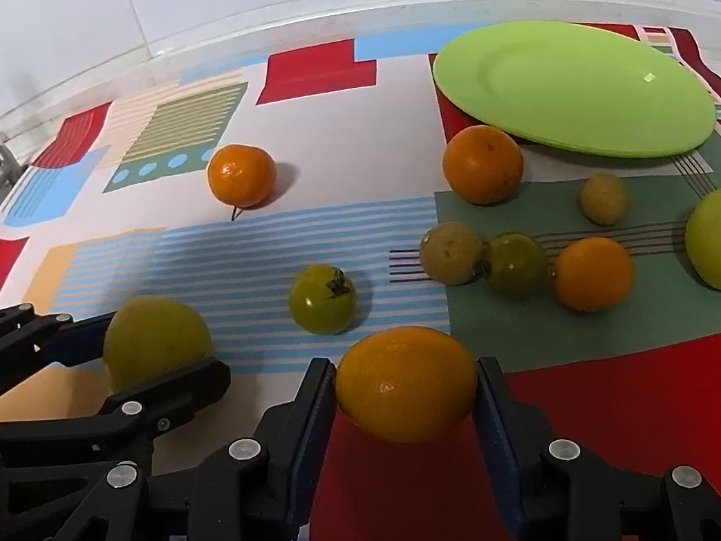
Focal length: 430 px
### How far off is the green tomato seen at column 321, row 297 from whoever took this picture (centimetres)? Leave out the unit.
16.5

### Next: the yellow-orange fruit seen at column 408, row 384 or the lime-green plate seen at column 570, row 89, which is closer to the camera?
yellow-orange fruit

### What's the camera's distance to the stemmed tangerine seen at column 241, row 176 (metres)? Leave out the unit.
0.220

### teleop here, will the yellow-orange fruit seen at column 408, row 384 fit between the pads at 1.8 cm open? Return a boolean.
false

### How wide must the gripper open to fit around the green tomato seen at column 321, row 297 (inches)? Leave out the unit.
1.1

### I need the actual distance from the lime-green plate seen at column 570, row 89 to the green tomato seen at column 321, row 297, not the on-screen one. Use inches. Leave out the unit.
9.7

